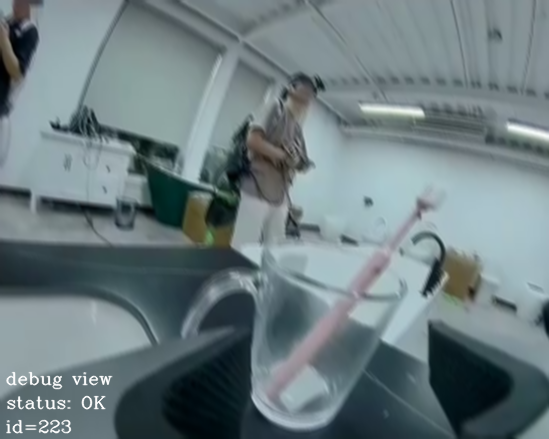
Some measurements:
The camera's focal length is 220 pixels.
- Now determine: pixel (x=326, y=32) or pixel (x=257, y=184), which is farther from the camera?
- That's pixel (x=326, y=32).
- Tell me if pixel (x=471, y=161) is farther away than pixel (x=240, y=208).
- Yes
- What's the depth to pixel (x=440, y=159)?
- About 3.35 metres from the camera.
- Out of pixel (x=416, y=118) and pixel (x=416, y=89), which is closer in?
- Pixel (x=416, y=89).
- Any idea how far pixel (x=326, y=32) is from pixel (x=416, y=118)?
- About 2.20 metres apart.
